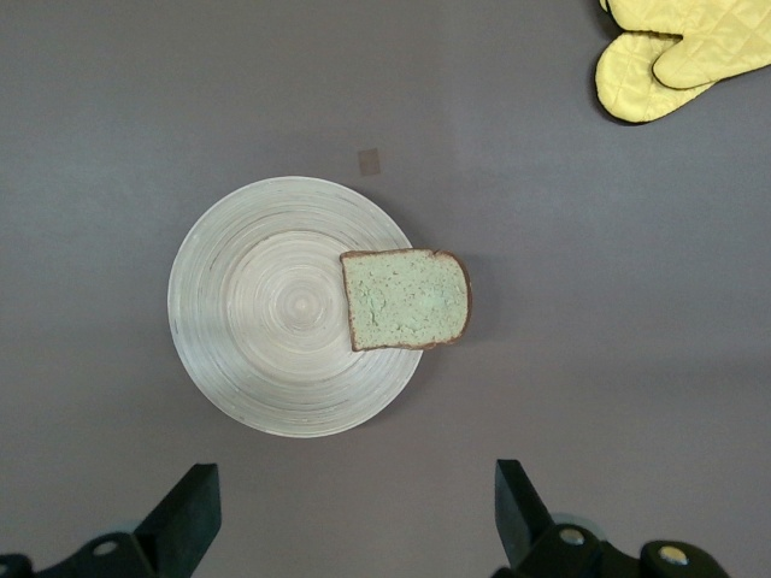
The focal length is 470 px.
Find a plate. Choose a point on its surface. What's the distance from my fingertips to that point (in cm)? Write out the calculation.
Where the fingertips would meet: at (359, 470), depth ≈ 16.4 cm
Plate: at (259, 307), depth ≈ 56.6 cm
Ahead = object depth − fingertip depth = 56.6 − 16.4 = 40.2 cm
Right of the fingertips ≈ -14.7 cm
Down from the fingertips ≈ -4.6 cm
Straight-line distance = √(ahead² + right² + down²) = √(40.2² + (-14.7)² + (-4.6)²) = 43.0 cm
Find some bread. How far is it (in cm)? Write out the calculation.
Pixel: (406, 300)
Edges: (348, 303), (471, 295)
Size in the image = √((471 − 348)² + (303 − 295)²) = 123 px
Actual size ≈ 14.0 cm
Distance = focal length × actual size ÷ size in the image = 470 × 14.0 ÷ 123 = 53.5 cm
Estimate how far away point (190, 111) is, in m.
0.550
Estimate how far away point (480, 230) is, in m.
0.553
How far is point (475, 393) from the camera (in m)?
0.577
